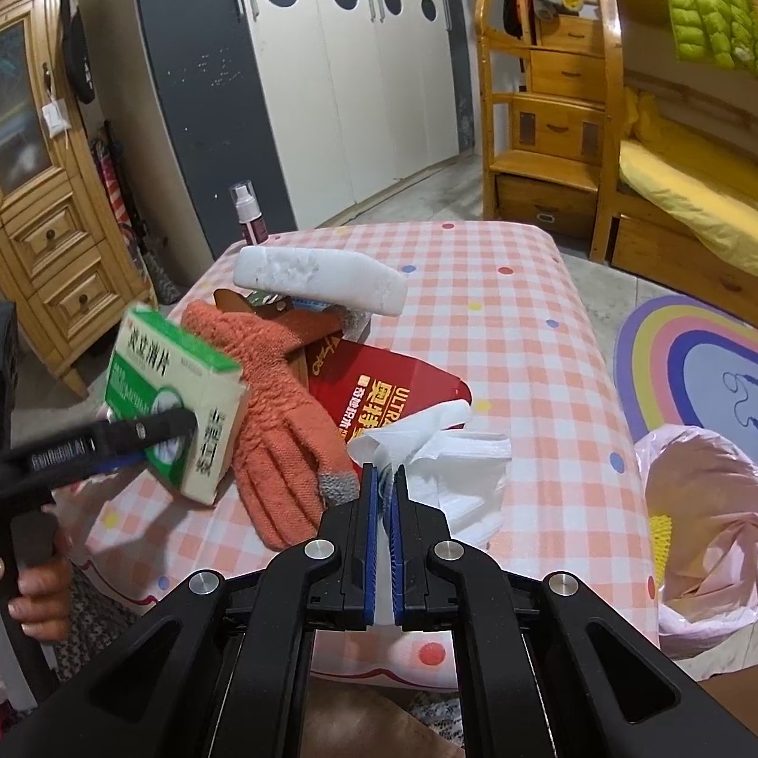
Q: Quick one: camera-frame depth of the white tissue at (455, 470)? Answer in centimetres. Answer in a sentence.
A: The estimated depth of the white tissue at (455, 470) from the camera is 13.2 cm.
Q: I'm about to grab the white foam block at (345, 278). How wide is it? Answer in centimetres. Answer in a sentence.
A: The estimated width of the white foam block at (345, 278) is 3.0 cm.
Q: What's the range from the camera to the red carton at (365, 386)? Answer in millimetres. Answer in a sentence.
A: The red carton at (365, 386) appears at a camera distance of 216 mm.
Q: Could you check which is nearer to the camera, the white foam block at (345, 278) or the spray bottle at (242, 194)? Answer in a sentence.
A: Of the spray bottle at (242, 194) and the white foam block at (345, 278), the one nearer the lens is the white foam block.
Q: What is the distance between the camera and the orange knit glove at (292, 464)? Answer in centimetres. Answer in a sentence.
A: The estimated depth of the orange knit glove at (292, 464) from the camera is 19.1 cm.
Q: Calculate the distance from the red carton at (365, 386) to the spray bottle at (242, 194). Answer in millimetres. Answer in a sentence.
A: The distance separating the red carton at (365, 386) and the spray bottle at (242, 194) is roughly 382 mm.
